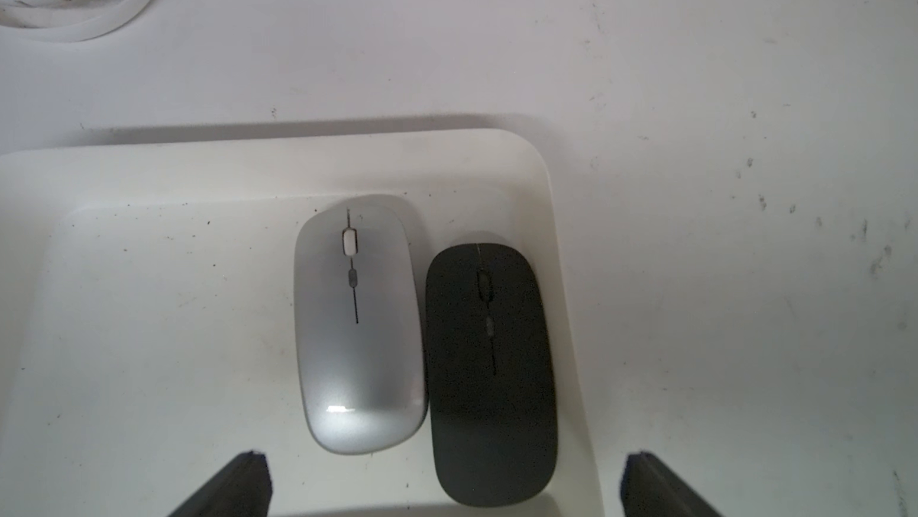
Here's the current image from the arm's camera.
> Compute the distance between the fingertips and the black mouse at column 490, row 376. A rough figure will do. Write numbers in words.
Nine centimetres
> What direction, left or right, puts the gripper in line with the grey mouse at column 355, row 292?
Left
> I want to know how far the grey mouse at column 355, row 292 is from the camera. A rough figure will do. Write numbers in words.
Eighteen centimetres
